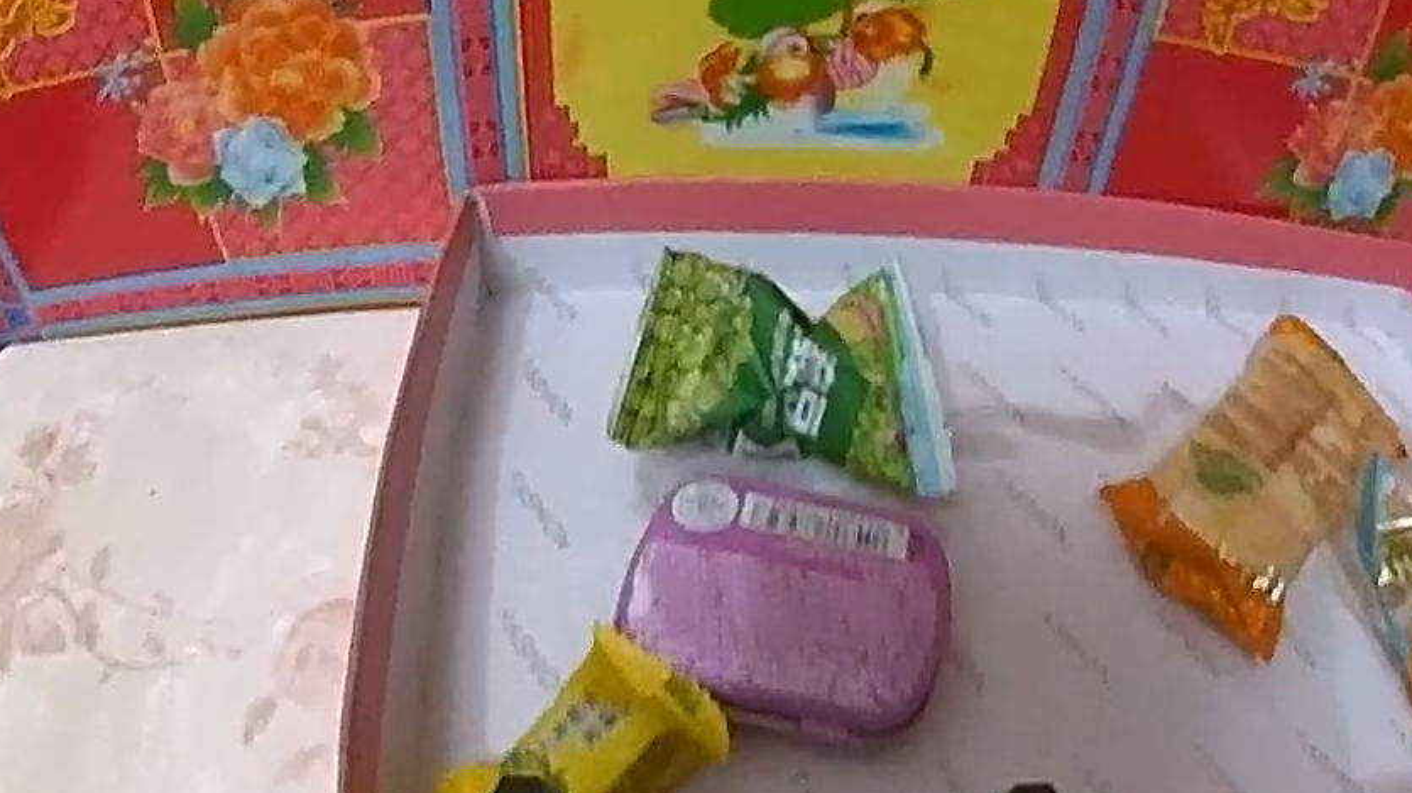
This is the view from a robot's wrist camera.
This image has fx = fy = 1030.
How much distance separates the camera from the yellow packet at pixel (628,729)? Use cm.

about 16.5 centimeters

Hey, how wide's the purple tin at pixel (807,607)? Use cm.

about 5.9 centimeters

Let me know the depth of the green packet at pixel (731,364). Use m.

about 0.210 meters

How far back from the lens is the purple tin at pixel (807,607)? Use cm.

about 18.4 centimeters

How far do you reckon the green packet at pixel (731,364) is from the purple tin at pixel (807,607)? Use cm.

about 5.6 centimeters

